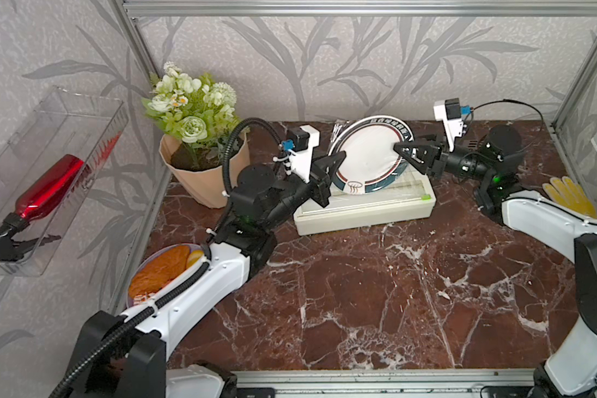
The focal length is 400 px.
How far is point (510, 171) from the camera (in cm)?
70.1
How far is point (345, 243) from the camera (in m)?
0.97
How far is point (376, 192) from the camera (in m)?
0.82
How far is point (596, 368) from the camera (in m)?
0.57
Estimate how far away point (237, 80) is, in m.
1.16
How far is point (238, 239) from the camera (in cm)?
61.7
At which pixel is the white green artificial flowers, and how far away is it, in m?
(193, 110), 0.869 m
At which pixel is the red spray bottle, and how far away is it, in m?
(5, 242), 0.596 m
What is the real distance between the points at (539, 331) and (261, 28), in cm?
95.7
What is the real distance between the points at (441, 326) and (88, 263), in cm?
77.1
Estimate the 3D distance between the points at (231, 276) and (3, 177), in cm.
43.6
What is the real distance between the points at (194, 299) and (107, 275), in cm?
58.6
